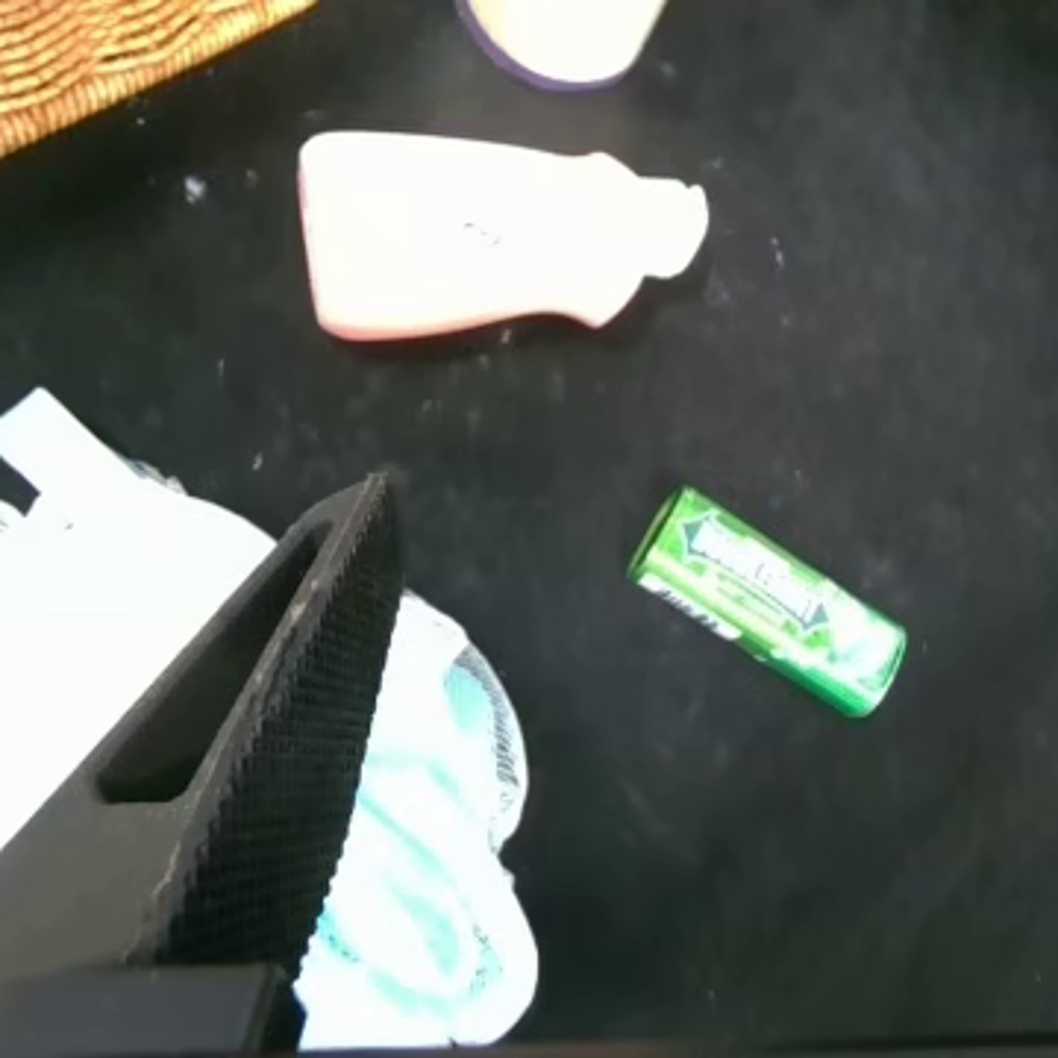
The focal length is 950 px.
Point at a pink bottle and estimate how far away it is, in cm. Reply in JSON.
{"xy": [468, 233], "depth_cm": 25.0}
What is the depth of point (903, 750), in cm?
28.7
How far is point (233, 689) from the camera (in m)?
0.085
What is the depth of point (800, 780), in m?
0.273
